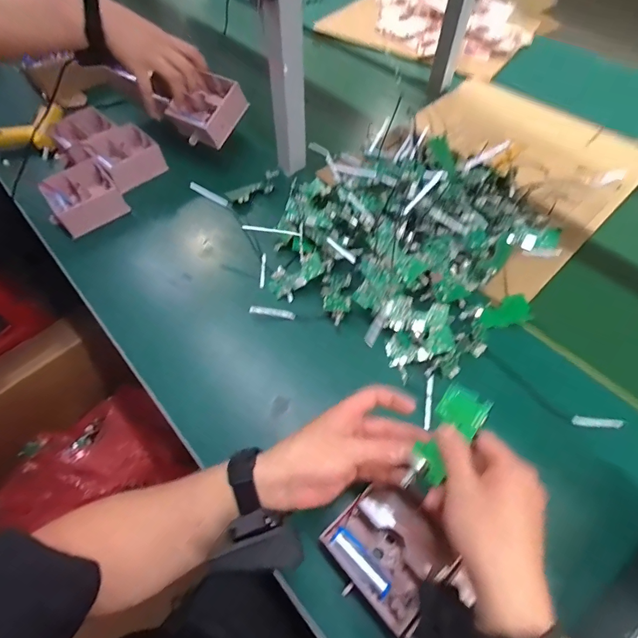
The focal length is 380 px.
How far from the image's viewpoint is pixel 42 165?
2.359 feet

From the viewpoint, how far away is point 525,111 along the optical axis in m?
0.789

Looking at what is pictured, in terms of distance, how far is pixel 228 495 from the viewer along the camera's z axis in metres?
0.334

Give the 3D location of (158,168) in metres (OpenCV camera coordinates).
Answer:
(-0.303, -0.285, 0.716)

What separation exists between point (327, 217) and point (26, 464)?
104.3cm

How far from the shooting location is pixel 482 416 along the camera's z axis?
335 millimetres

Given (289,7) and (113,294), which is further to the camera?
(113,294)

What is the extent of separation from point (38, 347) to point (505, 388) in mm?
1108

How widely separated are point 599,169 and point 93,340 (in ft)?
3.894

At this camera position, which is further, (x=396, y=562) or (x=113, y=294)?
(x=113, y=294)

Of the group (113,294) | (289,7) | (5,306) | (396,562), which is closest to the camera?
(396,562)

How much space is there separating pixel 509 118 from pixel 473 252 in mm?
428

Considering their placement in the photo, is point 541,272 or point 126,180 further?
point 126,180

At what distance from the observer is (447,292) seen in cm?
52.9

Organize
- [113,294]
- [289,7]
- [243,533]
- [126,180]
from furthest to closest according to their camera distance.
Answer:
1. [113,294]
2. [126,180]
3. [289,7]
4. [243,533]

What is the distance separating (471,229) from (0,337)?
4.518ft

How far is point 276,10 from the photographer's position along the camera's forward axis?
19.32 inches

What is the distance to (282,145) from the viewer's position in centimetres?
65.4

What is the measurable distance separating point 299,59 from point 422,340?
0.441 meters

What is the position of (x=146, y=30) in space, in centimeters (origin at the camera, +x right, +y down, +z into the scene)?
(-27.9, -46.6, 61.2)

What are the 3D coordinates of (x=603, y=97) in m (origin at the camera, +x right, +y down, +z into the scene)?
(0.906, -0.705, 1.218)

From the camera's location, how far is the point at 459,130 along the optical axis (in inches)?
29.41

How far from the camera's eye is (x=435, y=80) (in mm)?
838
